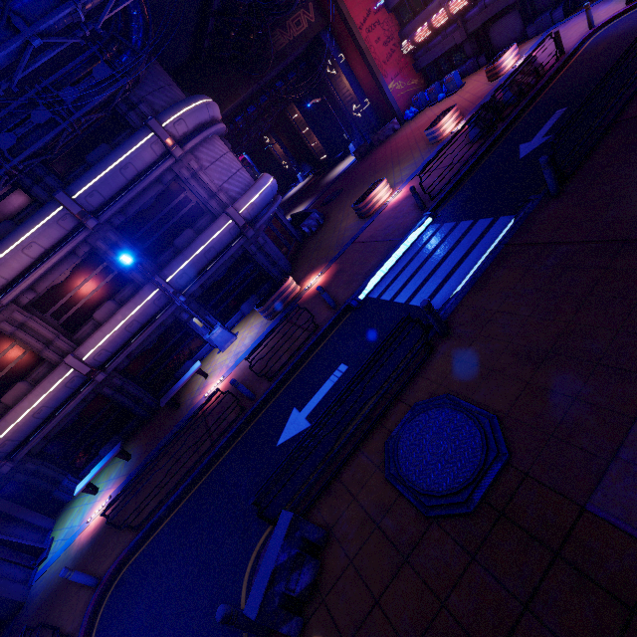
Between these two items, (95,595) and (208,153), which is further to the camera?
(208,153)

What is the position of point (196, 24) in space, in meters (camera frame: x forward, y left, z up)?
(18.12, 6.94, 16.74)

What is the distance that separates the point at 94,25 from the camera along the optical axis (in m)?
7.88

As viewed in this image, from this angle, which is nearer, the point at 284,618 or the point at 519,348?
the point at 284,618

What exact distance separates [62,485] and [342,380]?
51.2 feet

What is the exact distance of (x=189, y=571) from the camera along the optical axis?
7.61 m

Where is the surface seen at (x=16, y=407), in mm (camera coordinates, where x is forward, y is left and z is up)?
(13414, 12722, -3752)

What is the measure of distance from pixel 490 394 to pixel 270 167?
52.7m

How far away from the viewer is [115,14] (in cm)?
1075

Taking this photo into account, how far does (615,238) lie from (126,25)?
1943cm

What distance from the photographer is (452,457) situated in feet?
17.3

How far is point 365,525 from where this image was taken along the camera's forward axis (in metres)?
5.52

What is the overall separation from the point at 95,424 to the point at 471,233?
18.7 m

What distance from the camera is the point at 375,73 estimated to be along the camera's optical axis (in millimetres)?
25297

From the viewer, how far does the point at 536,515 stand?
4.19m

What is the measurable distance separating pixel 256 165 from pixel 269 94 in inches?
1052

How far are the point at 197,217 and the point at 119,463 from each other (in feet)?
40.3

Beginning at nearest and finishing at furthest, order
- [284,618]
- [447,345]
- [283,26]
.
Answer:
[284,618] → [447,345] → [283,26]

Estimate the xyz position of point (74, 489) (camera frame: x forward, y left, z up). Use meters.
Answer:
(15.34, 11.77, -8.22)

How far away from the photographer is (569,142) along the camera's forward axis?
10.0 meters

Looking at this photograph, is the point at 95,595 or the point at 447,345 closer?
the point at 447,345

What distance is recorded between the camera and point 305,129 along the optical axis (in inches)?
1410

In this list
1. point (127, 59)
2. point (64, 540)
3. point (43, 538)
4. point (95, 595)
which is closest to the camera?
point (95, 595)
